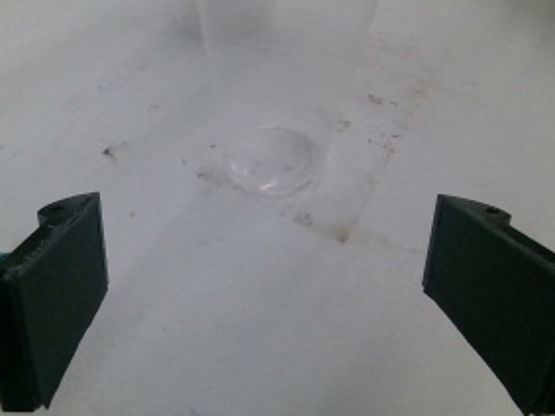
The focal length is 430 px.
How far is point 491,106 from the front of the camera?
0.247 metres

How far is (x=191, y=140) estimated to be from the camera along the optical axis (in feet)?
0.704

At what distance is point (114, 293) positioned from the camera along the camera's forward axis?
0.156 metres

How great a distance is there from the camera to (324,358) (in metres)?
0.149

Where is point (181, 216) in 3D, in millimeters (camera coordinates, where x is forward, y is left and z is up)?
(183, 42, -4)

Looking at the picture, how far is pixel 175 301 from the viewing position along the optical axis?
15.7cm

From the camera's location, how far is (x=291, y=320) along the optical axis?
156 millimetres

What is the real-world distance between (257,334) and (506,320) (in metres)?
0.087

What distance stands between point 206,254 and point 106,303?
4.3 centimetres

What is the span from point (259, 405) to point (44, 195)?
132 millimetres

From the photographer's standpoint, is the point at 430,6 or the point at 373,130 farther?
the point at 430,6

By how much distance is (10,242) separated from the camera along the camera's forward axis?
167 millimetres

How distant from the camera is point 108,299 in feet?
0.506

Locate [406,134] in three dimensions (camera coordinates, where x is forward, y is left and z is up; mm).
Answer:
(227, -65, 38)

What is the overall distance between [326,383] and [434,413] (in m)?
0.034

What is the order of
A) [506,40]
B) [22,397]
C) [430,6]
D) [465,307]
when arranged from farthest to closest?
[430,6] > [506,40] > [465,307] > [22,397]

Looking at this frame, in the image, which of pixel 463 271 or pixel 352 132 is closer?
pixel 463 271
